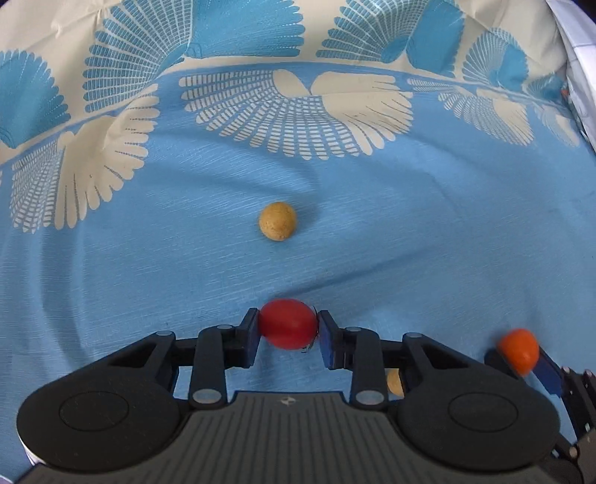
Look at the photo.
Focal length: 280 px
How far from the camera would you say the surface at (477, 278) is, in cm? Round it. 18 cm
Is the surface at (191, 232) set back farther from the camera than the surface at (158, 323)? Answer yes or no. Yes
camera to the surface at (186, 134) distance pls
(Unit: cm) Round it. 23 cm
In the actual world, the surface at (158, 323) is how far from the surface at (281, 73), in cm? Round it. 27 cm
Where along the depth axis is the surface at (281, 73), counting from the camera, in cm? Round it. 26 cm
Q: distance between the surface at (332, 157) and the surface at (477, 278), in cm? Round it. 16 cm
